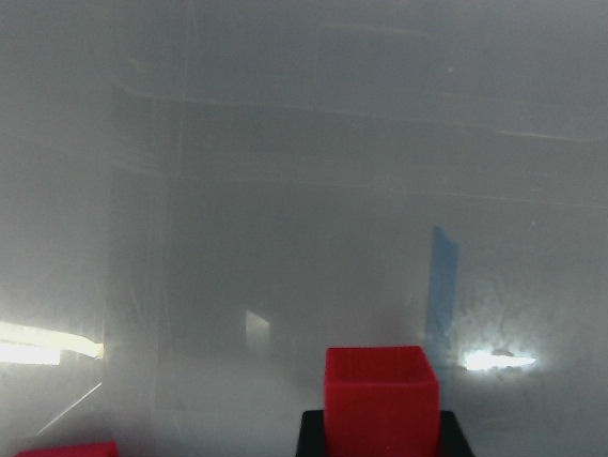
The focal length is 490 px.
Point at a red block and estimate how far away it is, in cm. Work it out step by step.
Position in the image: (380, 416)
Opposite edges: (325, 430), (438, 430)
Size in the image = 438 - 325 = 113 px
Real size ~ 3.2 cm
Depth = focal length * real size / size in the image = 490 * 3.2 / 113 = 13.9 cm
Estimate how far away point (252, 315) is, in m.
0.185
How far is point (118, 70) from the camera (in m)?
0.174
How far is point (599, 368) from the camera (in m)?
0.190
